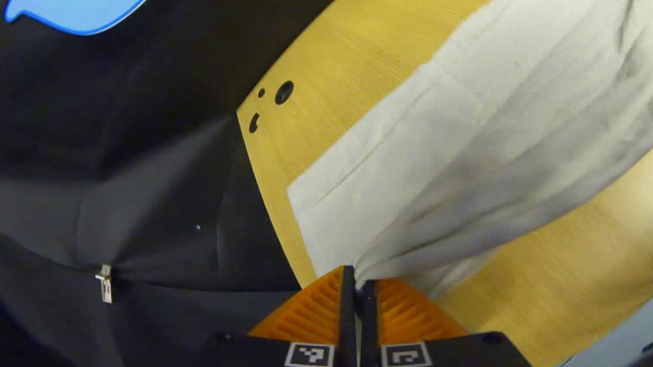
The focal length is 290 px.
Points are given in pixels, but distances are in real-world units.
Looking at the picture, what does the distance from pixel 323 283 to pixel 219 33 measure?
50.1cm

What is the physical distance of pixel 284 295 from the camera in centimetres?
62.8

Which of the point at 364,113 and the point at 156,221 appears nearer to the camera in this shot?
the point at 364,113

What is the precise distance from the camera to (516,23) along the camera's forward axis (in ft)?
0.719

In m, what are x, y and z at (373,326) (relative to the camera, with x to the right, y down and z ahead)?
(0.016, 0.063, 0.093)

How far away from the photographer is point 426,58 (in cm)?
31.7

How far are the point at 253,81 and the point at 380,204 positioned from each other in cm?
47.8

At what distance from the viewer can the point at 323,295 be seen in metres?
0.119

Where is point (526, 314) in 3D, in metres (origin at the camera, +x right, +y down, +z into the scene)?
(0.160, 0.136, 0.167)

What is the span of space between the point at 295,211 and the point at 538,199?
29.8 centimetres

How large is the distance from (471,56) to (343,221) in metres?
0.269

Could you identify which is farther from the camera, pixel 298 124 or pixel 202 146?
pixel 202 146

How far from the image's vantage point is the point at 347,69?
0.415 m

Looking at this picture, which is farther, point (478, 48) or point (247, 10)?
point (247, 10)

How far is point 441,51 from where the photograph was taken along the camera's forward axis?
0.290 m

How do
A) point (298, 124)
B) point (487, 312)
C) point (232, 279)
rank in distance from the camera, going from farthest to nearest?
point (232, 279)
point (298, 124)
point (487, 312)

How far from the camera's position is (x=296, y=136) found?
1.468ft

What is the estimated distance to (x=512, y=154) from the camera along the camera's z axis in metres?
0.200

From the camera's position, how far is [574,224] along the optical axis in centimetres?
16.1

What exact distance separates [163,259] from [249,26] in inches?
23.09

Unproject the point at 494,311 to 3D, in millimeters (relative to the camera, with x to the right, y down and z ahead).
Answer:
(138, 134, 188)

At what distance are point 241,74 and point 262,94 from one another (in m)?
0.071

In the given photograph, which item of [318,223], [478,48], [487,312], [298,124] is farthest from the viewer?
[298,124]
